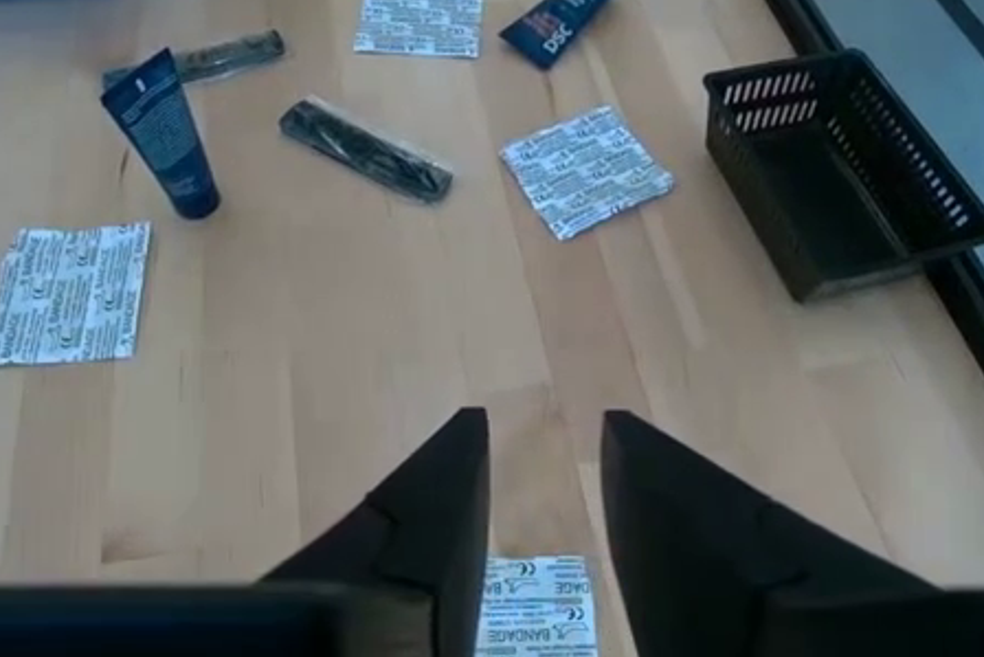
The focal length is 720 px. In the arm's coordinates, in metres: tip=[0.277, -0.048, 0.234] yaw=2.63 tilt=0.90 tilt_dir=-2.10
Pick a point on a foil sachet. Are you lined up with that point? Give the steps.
Foil sachet: at (532, 649)
Going straight down, the gripper lands at: (500, 645)
Gap right in the picture ≈ 0.015 m
Gap up in the picture ≈ -0.002 m
Picture right, in the arm's axes = (cos(yaw), sin(yaw)) = (cos(2.63), sin(2.63)) = (-0.872, 0.490)
Picture up, in the arm's axes = (-sin(yaw), cos(yaw)) = (-0.490, -0.872)
Move = gap right × picture right + gap up × picture up = 0.015 × (-0.872, 0.490) + (-0.002) × (-0.490, -0.872) = (-0.012, 0.009) m
New position = tip + move = (0.277, -0.048) + (-0.012, 0.009) = (0.265, -0.039) m
Length of the move = √((-0.012)² + 0.009²) = 0.015 m
Lined up (within 0.02 m)? 0.015 < 0.02, so yes
